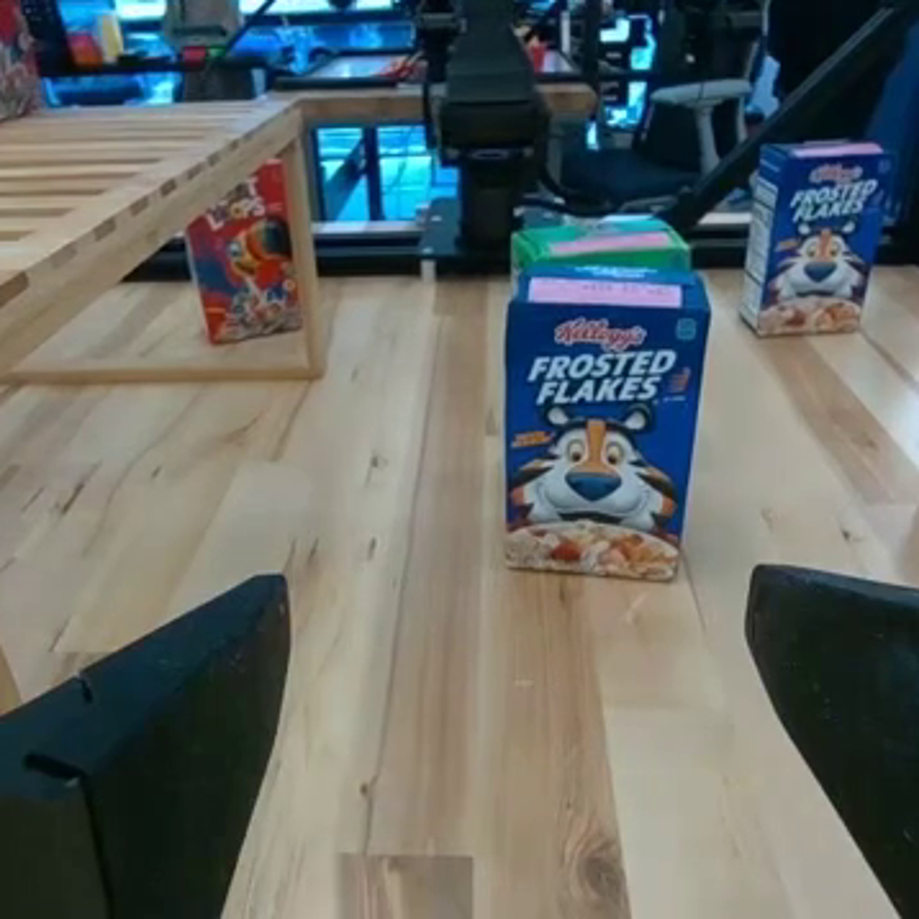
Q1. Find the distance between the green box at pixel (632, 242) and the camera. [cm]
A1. The green box at pixel (632, 242) sits about 36.4 cm away.

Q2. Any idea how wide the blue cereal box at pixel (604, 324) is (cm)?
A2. 7.4 cm wide.

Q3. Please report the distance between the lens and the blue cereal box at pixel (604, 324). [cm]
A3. It's about 31.4 cm away.

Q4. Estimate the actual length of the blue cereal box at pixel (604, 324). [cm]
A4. 13.1 cm, roughly.

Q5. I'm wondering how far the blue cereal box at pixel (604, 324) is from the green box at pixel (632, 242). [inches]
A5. My estimate is 2.8 in.

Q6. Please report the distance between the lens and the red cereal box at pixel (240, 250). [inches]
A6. The camera is 23.6 in from the red cereal box at pixel (240, 250).

